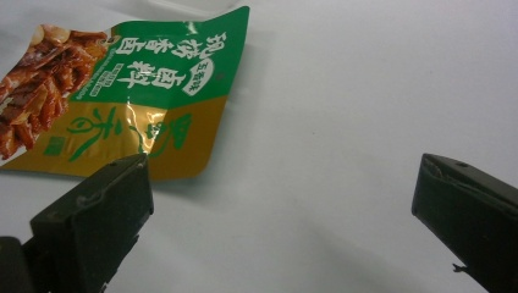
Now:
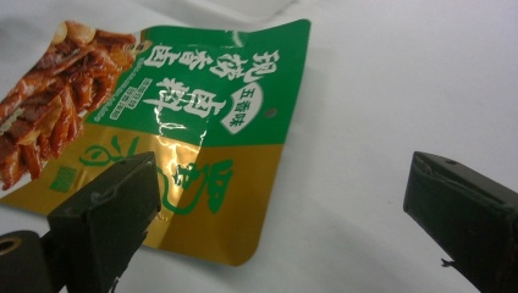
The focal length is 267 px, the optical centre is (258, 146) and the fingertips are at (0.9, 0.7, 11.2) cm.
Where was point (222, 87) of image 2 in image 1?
[182, 65]
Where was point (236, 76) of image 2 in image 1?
[193, 55]
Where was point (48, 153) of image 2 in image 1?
[39, 128]
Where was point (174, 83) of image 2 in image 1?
[142, 65]
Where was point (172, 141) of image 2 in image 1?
[144, 107]
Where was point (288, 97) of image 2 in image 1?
[233, 64]
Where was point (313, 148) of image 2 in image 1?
[257, 104]
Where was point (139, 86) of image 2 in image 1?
[113, 69]
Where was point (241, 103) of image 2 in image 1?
[197, 74]
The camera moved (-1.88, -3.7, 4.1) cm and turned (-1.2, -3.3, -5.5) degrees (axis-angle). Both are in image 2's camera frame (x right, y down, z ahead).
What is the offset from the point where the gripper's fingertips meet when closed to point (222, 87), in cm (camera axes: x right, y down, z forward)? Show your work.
Same point in image 1: (182, 65)
Lens distortion: small
With the camera's turn undone = (182, 65) rotated by (1.2, 3.3, 5.5) degrees = (206, 54)
Shift in y = 54 - 87 = -33 px
Pixels from centre = 54 - 146 = -92 px
Depth = (focal length × move down - pixels from centre × move ahead) / shift = (267 × (-3.7) - (-92) × 4.1) / (-33) = (-987.9 - (-377.2)) / (-33) = -610.7 / (-33) = 18.5 cm
Right of the camera = (x - centre x) × depth / focal length = (222 - 258) × 18.5 / 267 = -2.5 cm
Down from the camera = (y - centre y) × depth / focal length = (87 - 146) × 18.5 / 267 = -4.1 cm
Offset = (right, down, depth) - fingertips = (-2.5, -4.1, 18.5) - (0.9, 0.7, 11.2) = (-3.4, -4.8, 7.3) cm
Is that point where the fingertips would close? no
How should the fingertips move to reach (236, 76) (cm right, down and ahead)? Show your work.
Same point in image 1: (193, 55)
Lens distortion: small
With the camera's turn undone = (193, 55) rotated by (1.2, 3.3, 5.5) degrees = (218, 45)
Shift in y = 45 - 76 = -31 px
Pixels from centre = 45 - 146 = -101 px
Depth = (focal length × move down - pixels from centre × move ahead) / shift = (267 × (-3.7) - (-101) × 4.1) / (-31) = (-987.9 - (-414.1)) / (-31) = -573.8 / (-31) = 18.5 cm
Right of the camera = (x - centre x) × depth / focal length = (236 - 258) × 18.5 / 267 = -1.5 cm
Down from the camera = (y - centre y) × depth / focal length = (76 - 146) × 18.5 / 267 = -4.9 cm
Offset = (right, down, depth) - fingertips = (-1.5, -4.9, 18.5) - (0.9, 0.7, 11.2) = (-2.4, -5.6, 7.3) cm
Is that point where the fingertips would close? no
